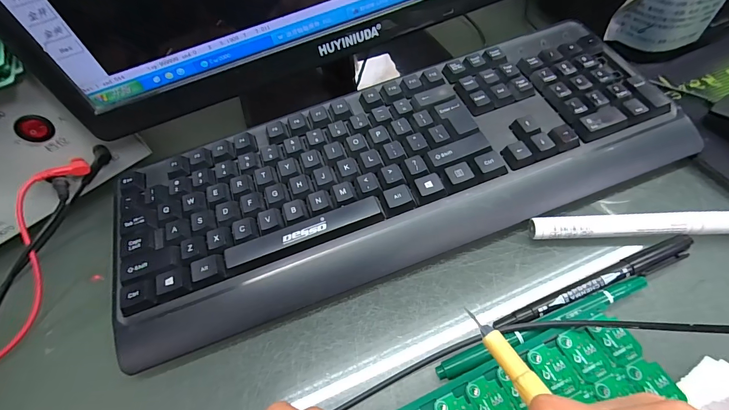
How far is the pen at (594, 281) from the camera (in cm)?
20.9
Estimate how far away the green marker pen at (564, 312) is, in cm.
19.5
